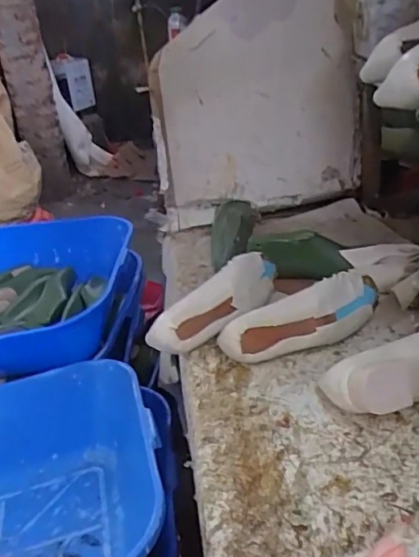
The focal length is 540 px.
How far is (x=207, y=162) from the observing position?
0.97 meters

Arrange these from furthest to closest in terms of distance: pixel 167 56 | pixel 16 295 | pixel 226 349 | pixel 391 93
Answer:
pixel 16 295, pixel 167 56, pixel 226 349, pixel 391 93

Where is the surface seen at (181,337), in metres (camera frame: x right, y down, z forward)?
(-0.035, 0.074, 0.667)

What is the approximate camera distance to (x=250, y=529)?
1.545 feet

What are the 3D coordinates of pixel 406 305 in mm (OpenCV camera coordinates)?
(271, 37, 736)

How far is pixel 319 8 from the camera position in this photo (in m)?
0.89

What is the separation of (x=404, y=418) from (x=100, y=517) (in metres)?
0.55

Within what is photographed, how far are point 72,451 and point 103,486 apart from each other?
105mm

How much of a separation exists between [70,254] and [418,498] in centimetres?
116.0

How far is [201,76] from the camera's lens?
0.93 metres

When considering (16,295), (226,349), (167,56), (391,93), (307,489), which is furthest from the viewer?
(16,295)

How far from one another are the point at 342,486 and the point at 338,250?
1.260 ft

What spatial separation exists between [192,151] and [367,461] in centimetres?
63.3

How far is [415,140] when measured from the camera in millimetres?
1192

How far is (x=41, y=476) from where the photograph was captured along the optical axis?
979mm

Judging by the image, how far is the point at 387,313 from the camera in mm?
727

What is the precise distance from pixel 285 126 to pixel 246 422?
60.4 centimetres

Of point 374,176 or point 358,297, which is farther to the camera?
point 374,176

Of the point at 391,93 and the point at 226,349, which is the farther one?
the point at 226,349

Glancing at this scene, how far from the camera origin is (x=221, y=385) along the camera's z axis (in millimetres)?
636

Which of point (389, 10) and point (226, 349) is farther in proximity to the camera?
point (389, 10)

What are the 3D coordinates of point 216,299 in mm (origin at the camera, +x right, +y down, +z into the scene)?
(9, 29, 709)

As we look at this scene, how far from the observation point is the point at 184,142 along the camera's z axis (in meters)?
0.97
